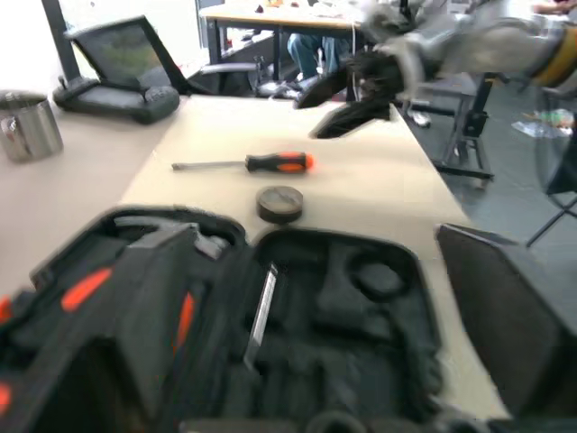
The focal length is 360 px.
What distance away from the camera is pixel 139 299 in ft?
0.218

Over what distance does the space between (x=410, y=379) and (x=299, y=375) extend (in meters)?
0.068

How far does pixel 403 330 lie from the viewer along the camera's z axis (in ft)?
0.786

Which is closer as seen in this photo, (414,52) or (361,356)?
(361,356)

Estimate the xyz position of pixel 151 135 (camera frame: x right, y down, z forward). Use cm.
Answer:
(-21.3, -12.9, 54.4)

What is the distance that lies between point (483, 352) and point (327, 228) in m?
0.287

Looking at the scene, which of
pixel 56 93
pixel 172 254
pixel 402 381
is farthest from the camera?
pixel 56 93

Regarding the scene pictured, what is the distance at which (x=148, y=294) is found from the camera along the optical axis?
7.0 cm

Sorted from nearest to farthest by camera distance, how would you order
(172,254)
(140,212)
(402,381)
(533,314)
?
(533,314) → (172,254) → (402,381) → (140,212)

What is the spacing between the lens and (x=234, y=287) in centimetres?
25.5

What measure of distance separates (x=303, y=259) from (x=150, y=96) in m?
0.440

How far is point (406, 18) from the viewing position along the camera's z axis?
36.4 centimetres

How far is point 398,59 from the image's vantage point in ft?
1.089

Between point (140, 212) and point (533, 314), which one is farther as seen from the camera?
point (140, 212)

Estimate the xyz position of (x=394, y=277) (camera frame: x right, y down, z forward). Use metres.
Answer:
(0.085, 0.047, 0.287)

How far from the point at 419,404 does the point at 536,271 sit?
0.543ft

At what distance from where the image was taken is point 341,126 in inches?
14.35

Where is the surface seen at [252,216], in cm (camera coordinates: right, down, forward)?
(-3.8, -0.3, 37.9)

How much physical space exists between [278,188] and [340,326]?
195 mm

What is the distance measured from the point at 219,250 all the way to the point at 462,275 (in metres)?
0.233

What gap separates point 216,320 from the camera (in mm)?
231

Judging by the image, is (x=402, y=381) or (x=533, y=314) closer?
(x=533, y=314)

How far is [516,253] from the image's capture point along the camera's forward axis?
7.3 cm
